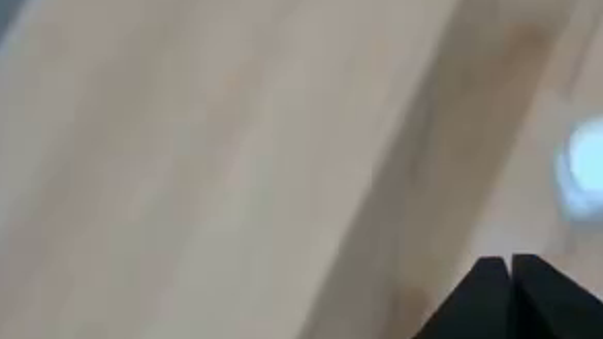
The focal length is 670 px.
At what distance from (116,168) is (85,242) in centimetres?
3.4

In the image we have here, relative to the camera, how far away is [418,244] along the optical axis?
16.33 inches

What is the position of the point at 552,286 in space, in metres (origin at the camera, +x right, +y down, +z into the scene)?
(0.034, 0.016, 0.087)

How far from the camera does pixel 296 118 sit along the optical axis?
295 mm

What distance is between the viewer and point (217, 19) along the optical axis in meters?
0.318

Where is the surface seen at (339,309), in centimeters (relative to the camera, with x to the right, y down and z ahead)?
(2.5, 8.7, 42.3)

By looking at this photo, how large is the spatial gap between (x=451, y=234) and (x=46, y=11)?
248 millimetres

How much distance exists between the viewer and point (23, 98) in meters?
0.340

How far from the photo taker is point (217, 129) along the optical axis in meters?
0.306

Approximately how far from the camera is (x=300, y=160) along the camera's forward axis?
290mm

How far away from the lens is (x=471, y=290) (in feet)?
0.288

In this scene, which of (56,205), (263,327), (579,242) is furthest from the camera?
(579,242)

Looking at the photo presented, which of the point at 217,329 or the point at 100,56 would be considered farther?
the point at 100,56

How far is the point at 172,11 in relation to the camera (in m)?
0.327

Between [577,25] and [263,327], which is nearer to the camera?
[263,327]

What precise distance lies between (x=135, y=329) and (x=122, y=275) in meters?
0.024

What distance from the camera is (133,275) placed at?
0.303m

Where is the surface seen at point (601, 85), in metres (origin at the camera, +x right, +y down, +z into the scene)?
(0.189, -0.053, 0.396)

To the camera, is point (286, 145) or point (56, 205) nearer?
point (286, 145)

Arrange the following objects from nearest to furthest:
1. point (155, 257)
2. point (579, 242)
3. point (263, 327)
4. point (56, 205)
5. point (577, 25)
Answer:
point (263, 327), point (155, 257), point (56, 205), point (579, 242), point (577, 25)

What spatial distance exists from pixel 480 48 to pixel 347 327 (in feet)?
0.652

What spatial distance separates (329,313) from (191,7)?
204 mm

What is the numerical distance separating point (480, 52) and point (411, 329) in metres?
0.184
